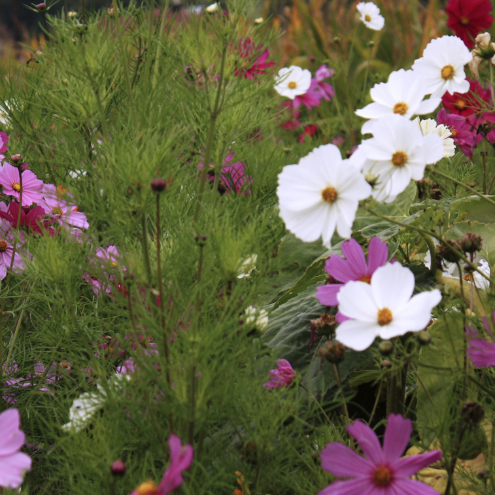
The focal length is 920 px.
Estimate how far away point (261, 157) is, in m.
1.019
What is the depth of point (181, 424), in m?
0.643
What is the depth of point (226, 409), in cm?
66.2
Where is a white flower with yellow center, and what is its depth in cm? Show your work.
Location: (382, 307)
Endpoints: (336, 328), (437, 289)
Size in pixels = √((437 − 336)² + (328 − 289)²) = 108 px
True size ≈ 7.4 cm
Distance = focal length × true size ÷ size in pixels = 920 × 7.4 ÷ 108 = 63.0 cm
